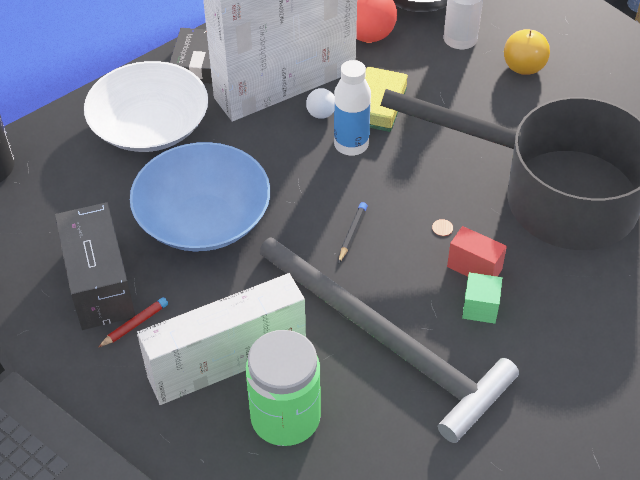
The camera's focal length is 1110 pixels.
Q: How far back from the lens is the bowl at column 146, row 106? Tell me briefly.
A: Around 4.9ft.
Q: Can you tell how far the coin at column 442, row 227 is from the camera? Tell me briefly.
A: 4.5ft or so.
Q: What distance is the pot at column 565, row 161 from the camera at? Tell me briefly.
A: It's 4.7ft away.
